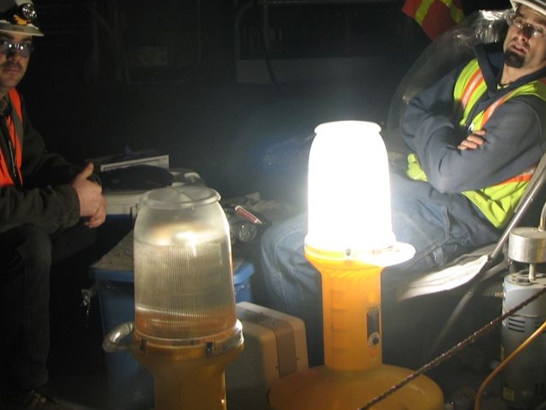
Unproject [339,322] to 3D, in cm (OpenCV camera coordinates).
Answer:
(19, 33, 278)

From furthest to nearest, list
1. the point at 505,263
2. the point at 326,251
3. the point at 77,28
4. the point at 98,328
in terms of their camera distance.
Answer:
the point at 77,28
the point at 98,328
the point at 505,263
the point at 326,251

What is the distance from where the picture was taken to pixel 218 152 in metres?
5.73

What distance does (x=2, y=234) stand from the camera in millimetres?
3287

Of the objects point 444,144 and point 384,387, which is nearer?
point 384,387

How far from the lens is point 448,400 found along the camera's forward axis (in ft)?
11.1

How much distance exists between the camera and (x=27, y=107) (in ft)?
19.7

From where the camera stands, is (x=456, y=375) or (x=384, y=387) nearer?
(x=384, y=387)

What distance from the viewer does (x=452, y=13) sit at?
170 inches

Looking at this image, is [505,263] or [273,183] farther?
[273,183]

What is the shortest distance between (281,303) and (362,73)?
3.39 meters

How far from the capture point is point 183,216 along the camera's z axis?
2182 mm

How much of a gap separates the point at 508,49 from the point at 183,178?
1.48 metres

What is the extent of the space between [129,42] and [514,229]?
4.74 m

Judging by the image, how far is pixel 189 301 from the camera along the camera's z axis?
216 centimetres

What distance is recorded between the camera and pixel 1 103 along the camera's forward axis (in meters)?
3.52

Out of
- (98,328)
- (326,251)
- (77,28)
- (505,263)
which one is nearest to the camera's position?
(326,251)

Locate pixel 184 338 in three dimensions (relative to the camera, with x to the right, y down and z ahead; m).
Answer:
(-0.19, 0.29, 2.16)

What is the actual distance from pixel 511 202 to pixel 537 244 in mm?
522

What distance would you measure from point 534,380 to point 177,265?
4.52 ft

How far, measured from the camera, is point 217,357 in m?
2.17

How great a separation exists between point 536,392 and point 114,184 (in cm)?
185

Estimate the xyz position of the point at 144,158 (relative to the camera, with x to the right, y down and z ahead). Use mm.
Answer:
(-545, -196, 4197)
